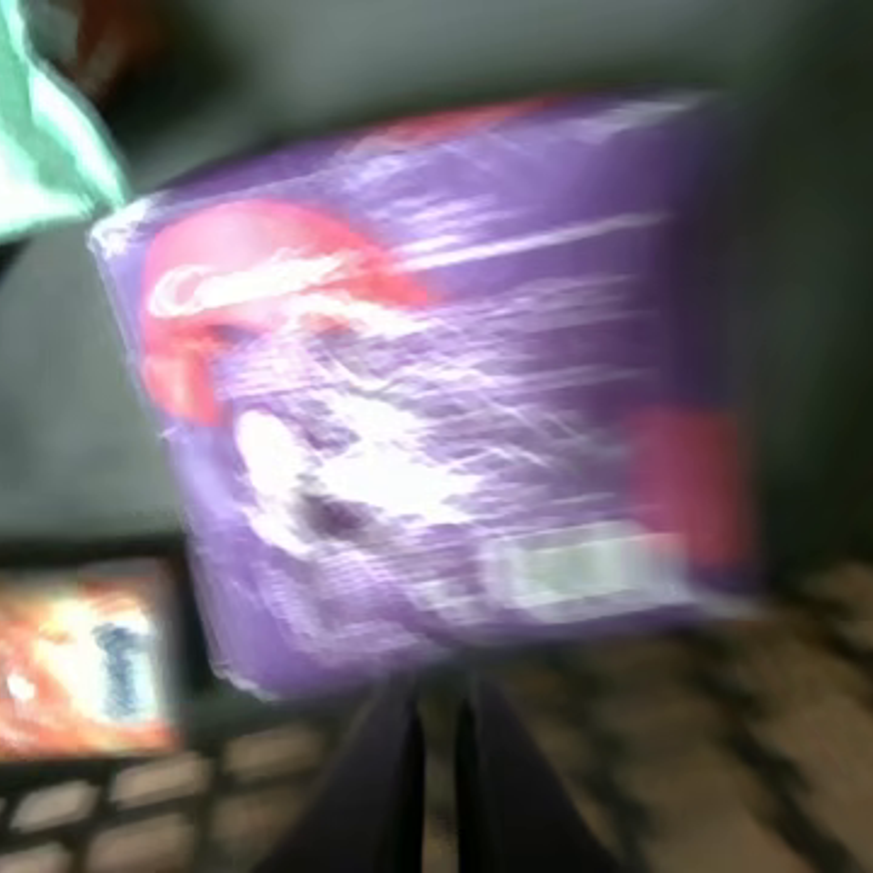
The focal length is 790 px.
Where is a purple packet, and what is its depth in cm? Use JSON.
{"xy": [418, 294], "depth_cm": 16.2}
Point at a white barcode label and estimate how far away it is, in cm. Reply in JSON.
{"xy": [585, 571], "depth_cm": 18.2}
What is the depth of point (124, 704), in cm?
22.0
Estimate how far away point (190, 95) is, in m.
0.201
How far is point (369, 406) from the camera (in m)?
0.168
